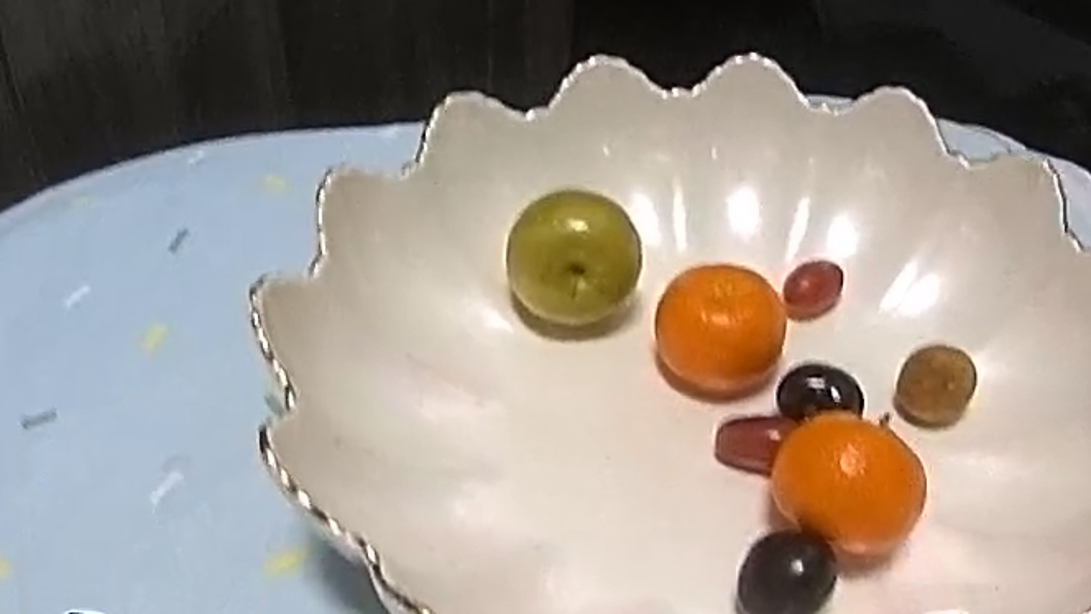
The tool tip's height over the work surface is 13.5 cm.
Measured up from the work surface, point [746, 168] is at 3.8 cm.
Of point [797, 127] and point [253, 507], point [797, 127] is higher.
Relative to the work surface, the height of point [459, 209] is 3.8 cm.
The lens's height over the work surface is 24.8 cm.
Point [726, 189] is 3.1 cm above the work surface.
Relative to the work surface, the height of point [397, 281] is 3.2 cm.
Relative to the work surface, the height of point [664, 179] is 3.3 cm.
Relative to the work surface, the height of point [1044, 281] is 4.5 cm.
